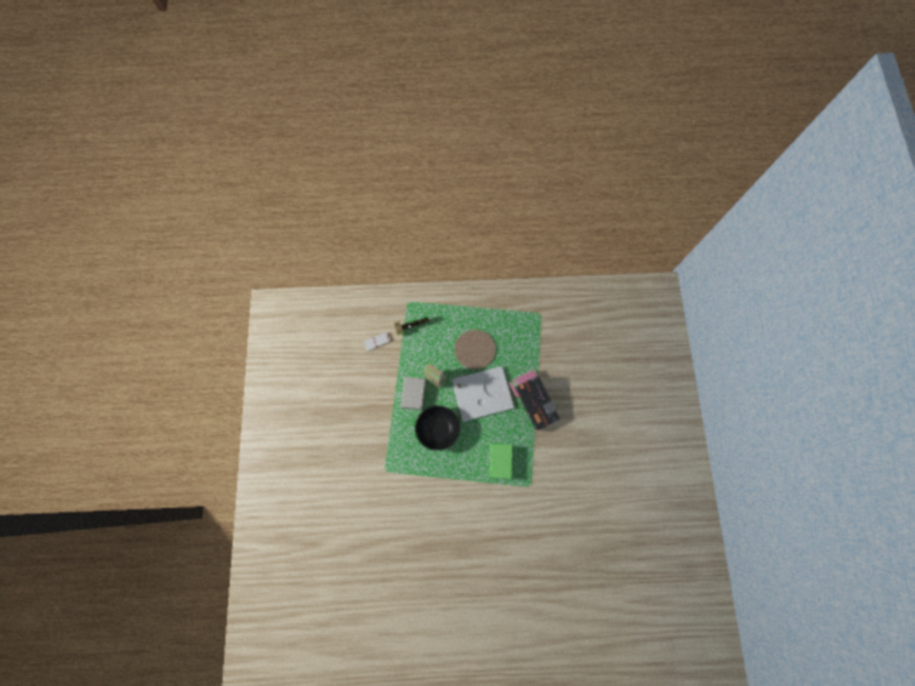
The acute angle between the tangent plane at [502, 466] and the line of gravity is 90°.
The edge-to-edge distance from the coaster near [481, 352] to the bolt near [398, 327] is 7.0cm.
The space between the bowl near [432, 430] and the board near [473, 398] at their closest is 1.6cm.
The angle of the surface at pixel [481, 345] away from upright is 90°.
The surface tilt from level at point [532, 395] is 13°.
